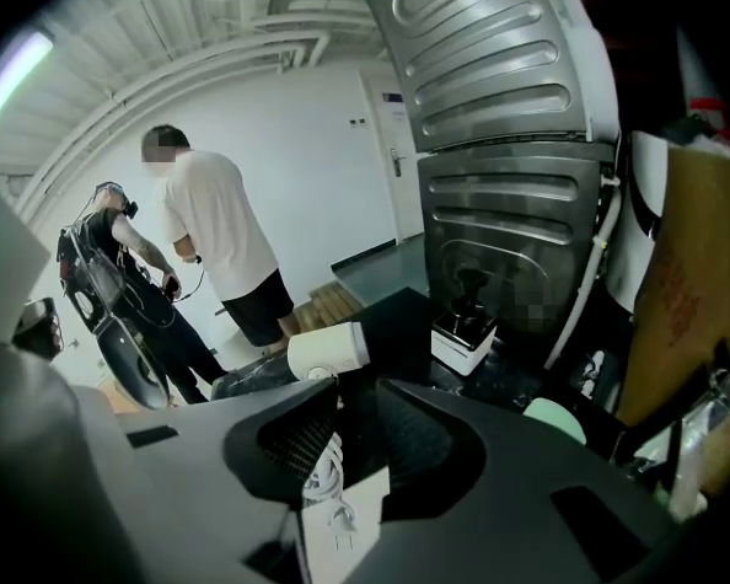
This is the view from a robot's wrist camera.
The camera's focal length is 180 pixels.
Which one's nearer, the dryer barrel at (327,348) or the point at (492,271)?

The dryer barrel at (327,348) is in front.

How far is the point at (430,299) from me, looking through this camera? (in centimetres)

It's roughly 40.4 centimetres from the lens.

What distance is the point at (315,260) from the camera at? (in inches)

78.1 inches, roughly.

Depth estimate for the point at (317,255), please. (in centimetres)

It's about 197.4 centimetres away.

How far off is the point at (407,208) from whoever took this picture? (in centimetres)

It's about 222.1 centimetres away.

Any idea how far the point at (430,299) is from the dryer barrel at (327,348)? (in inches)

Straight line: 10.1 inches.

